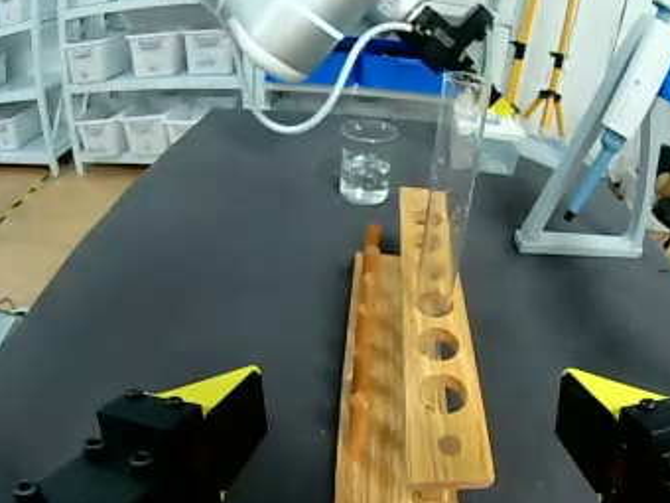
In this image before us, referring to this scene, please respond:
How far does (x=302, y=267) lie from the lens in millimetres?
384

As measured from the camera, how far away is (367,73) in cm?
169.5

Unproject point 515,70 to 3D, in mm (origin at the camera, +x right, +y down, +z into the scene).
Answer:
(750, -783, 1541)

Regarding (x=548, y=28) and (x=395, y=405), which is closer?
(x=395, y=405)

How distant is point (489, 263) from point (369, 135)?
0.198 meters

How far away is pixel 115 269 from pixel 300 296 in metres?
0.190

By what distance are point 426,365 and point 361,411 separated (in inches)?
2.28

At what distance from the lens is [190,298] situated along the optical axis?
34.5 cm

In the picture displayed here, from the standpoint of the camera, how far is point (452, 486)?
141mm

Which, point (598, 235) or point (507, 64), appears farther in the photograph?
point (507, 64)

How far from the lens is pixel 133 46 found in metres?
1.770

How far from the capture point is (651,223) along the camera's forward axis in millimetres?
1847

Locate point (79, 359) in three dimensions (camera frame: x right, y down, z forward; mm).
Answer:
(-209, 87, 281)

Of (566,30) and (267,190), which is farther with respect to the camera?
(566,30)

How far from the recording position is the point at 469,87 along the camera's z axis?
0.496 feet

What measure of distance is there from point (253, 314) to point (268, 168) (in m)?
0.270

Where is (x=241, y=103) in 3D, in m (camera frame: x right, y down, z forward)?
(-0.528, -0.781, 2.117)

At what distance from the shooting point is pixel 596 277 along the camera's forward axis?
37.0cm

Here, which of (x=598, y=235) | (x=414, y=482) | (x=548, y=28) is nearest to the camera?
(x=414, y=482)

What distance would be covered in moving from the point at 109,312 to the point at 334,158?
1.225 feet

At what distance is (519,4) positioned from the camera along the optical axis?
147.4cm

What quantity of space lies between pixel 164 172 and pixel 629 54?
565 millimetres

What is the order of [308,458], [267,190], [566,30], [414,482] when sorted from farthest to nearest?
[566,30] → [267,190] → [308,458] → [414,482]
